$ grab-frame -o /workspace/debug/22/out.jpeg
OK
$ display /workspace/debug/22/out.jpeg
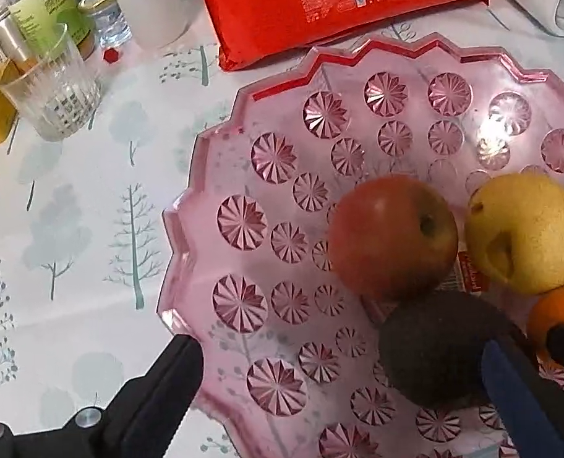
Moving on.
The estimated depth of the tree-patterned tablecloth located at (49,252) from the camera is 10.3 inches.
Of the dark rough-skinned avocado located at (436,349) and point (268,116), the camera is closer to the dark rough-skinned avocado located at (436,349).
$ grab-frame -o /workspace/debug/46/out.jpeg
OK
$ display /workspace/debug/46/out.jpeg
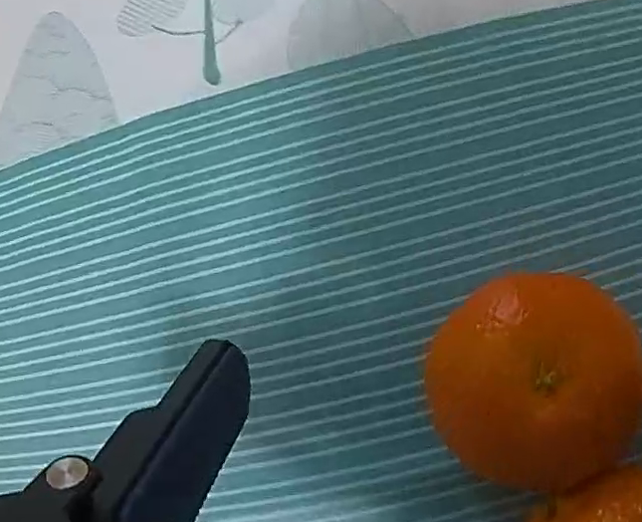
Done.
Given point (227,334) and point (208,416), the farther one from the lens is point (227,334).
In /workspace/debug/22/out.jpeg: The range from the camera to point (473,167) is 8.9 inches.
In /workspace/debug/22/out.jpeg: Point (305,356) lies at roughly 7.0 inches from the camera.
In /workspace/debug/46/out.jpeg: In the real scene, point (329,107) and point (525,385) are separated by 3.6 inches, point to point.
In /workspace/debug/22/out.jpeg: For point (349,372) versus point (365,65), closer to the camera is point (349,372).
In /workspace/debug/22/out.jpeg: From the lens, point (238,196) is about 7.8 inches away.
